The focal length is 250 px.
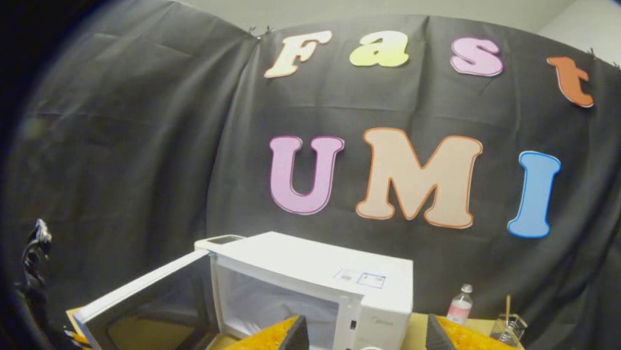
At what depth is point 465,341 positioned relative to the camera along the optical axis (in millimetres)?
75

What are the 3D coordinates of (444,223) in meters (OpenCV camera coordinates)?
(0.383, 0.152, 0.609)

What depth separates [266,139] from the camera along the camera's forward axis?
926mm

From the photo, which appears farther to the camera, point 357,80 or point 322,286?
point 357,80

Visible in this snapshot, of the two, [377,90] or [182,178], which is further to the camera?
[182,178]

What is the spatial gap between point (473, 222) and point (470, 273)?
0.183 metres

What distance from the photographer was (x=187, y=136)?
3.067 ft

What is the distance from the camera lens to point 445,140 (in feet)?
2.094

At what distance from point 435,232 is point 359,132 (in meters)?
0.427

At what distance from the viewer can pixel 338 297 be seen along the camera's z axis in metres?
0.351

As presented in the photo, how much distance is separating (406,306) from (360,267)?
17.7 centimetres

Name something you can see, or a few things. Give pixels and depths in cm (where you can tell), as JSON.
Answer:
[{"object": "bottle", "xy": [460, 305], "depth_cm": 45.7}, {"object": "microwave oven", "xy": [338, 303]}, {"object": "wire holder", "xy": [508, 328]}]

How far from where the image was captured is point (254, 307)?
0.504 m

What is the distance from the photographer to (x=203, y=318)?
0.424 metres

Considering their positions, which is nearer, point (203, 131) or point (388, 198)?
point (388, 198)

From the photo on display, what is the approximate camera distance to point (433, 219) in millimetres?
625

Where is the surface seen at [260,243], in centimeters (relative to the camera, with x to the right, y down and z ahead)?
(-12.7, 18.2, 56.8)

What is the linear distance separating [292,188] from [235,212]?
0.283 m
